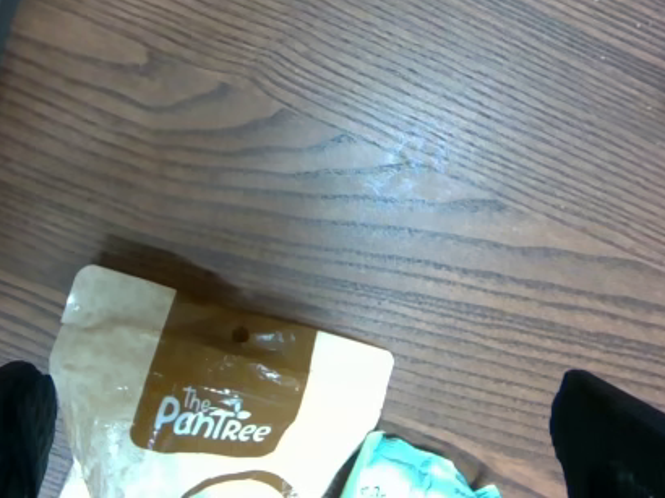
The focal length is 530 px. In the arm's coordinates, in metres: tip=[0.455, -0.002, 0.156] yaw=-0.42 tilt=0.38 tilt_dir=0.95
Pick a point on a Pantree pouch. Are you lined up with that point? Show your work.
Pantree pouch: pixel (221, 399)
Going straight down, the gripper lands at: (269, 250)
Gap right in the image ≈ -0.021 m
Gap up in the image ≈ -0.061 m
Image right, in the arm's axes = (cos(yaw), sin(yaw)) = (cos(-0.42), sin(-0.42)) = (0.913, -0.408)
Image up, in the arm's axes = (-sin(yaw), cos(yaw)) = (0.408, 0.913)
Move = gap right · image right + gap up · image up = -0.021 · (0.913, -0.408) + (-0.061) · (0.408, 0.913) = (-0.044, -0.047) m
Goal = tip + move = (0.455, -0.002) + (-0.044, -0.047) = (0.411, -0.049) m
Length of the move = √((-0.044)² + (-0.047)²) = 0.064 m
Lined up (within 0.02 m)? 0.064 ≥ 0.02, so no
